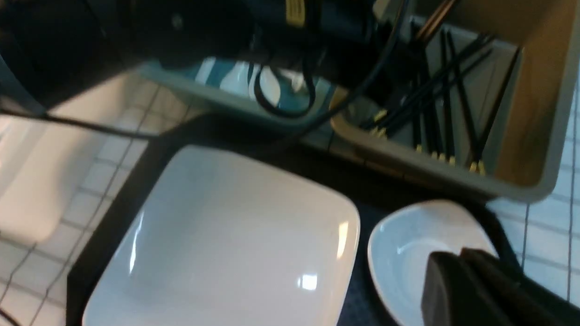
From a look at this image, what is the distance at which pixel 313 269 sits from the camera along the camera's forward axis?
17.53 inches

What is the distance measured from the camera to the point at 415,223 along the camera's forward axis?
45.3 cm

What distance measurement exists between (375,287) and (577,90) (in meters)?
0.393

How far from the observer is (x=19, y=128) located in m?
0.443

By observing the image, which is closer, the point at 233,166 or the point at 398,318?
the point at 398,318

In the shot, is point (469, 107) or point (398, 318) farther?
point (469, 107)

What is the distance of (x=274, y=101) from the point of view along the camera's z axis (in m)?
0.536

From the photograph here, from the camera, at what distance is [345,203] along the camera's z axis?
18.29 inches

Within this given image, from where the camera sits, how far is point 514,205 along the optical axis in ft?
1.594

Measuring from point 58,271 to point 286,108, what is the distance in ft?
1.041

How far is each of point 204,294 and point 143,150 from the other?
187 millimetres

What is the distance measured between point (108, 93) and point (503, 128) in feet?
1.565

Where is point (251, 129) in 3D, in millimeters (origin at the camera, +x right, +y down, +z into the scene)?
(-48, -41, 525)

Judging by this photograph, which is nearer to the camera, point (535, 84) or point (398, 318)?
point (398, 318)

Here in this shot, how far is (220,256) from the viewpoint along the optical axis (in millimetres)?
458

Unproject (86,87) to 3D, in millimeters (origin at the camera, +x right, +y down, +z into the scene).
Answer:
(-128, -47, 272)

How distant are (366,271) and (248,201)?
0.498 feet

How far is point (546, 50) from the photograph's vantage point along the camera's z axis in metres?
0.521

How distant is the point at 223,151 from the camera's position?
501 millimetres

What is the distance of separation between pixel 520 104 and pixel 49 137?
1.784 ft

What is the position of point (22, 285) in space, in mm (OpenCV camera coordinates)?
(-283, 130, 455)
